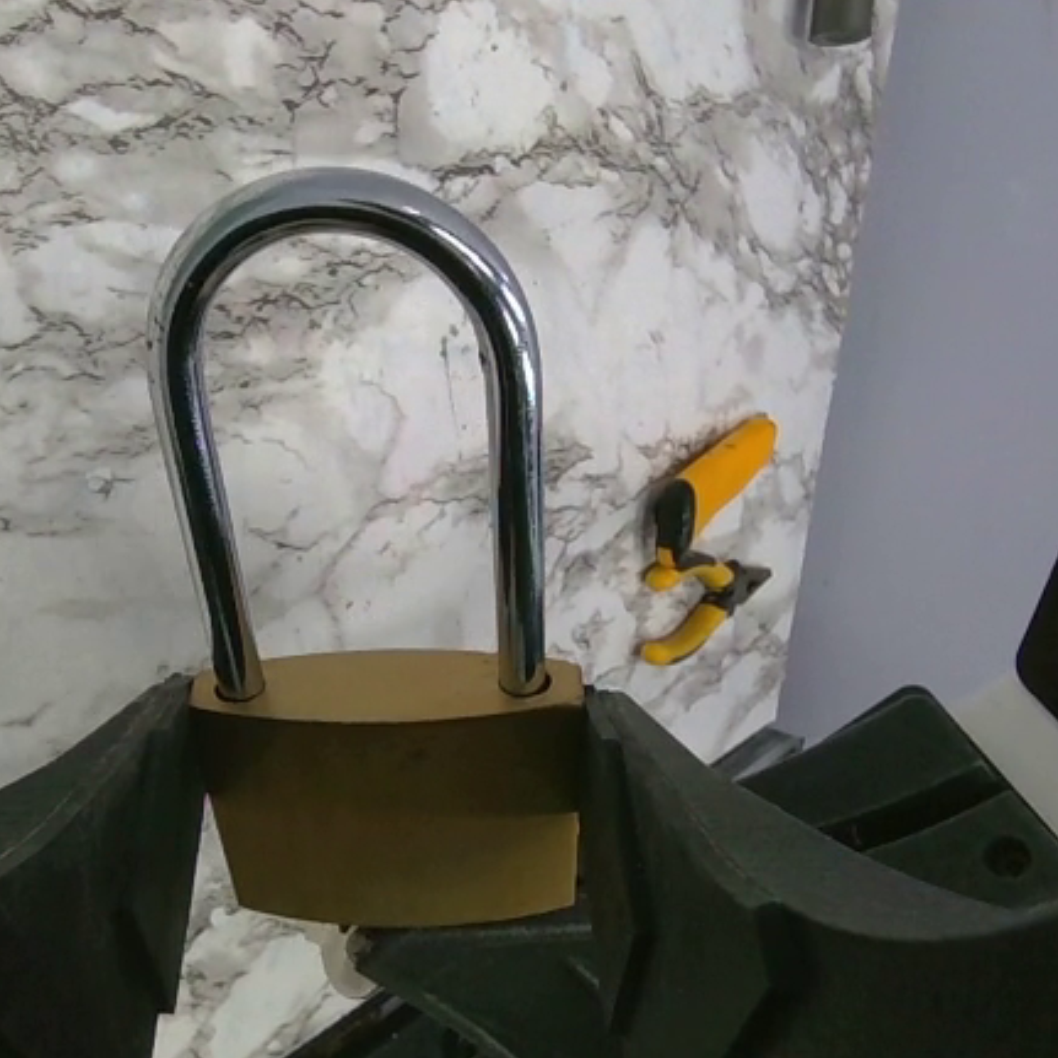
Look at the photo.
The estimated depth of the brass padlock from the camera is 0.139 m.
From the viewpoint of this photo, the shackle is 0.109 m away.
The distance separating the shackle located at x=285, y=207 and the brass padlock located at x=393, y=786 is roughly 0.079 m.
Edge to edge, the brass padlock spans 0.047 m.
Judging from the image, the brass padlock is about 0.107 m long.
